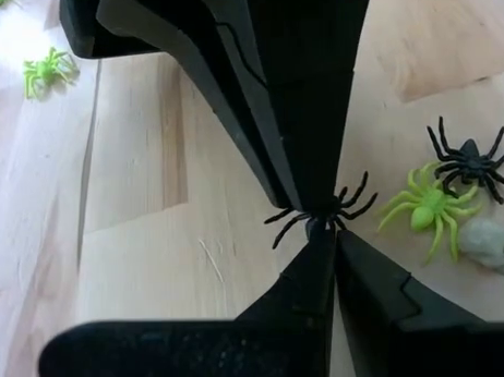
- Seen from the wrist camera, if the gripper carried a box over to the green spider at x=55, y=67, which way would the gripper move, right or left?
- Left.
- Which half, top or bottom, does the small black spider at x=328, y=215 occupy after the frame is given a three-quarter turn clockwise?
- Top.
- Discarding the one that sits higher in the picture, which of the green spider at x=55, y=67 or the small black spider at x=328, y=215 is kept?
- The small black spider.
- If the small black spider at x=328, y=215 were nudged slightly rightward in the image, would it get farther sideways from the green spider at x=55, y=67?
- Yes.
